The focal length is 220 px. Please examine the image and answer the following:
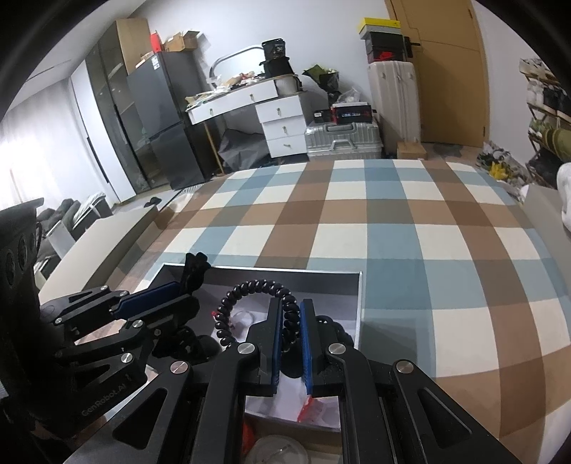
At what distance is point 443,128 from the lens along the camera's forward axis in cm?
143.3

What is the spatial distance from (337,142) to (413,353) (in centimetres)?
131.4

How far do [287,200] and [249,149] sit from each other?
1.587 m

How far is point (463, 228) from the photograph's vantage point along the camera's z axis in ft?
0.723

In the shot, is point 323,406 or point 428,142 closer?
point 323,406

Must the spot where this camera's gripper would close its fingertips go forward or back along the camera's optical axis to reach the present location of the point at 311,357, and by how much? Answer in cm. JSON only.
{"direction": "back", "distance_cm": 5.4}

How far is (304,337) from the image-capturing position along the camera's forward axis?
8.8 centimetres

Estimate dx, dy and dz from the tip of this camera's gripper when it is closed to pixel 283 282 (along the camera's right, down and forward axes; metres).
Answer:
(-0.007, -0.011, 0.031)

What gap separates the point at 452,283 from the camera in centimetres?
17.3

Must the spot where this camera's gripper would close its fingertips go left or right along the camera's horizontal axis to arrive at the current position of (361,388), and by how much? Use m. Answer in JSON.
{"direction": "right", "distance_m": 0.020}

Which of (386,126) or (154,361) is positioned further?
(386,126)

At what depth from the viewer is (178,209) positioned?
450 mm

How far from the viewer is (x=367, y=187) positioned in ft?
1.113

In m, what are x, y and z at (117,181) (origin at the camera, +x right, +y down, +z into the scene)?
(-2.361, -0.907, 2.188)

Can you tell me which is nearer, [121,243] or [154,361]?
[154,361]

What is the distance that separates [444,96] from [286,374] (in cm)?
222.5

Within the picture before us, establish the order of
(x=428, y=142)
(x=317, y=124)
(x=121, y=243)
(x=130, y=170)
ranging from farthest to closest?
(x=130, y=170) → (x=428, y=142) → (x=317, y=124) → (x=121, y=243)

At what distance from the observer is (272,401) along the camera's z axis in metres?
0.135

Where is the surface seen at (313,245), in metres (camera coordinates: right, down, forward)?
(0.025, -0.003, 0.261)

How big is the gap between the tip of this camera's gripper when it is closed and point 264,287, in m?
0.022

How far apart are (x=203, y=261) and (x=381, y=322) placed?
15.4 centimetres

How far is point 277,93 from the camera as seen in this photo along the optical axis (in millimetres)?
1273

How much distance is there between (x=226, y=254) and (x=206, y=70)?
2.282m

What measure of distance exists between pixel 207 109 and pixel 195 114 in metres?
0.137

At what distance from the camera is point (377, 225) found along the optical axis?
0.263 meters

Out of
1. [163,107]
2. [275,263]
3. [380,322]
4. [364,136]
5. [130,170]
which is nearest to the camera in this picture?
[380,322]

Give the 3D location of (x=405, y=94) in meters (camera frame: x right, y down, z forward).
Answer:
(0.734, -0.989, 1.022)
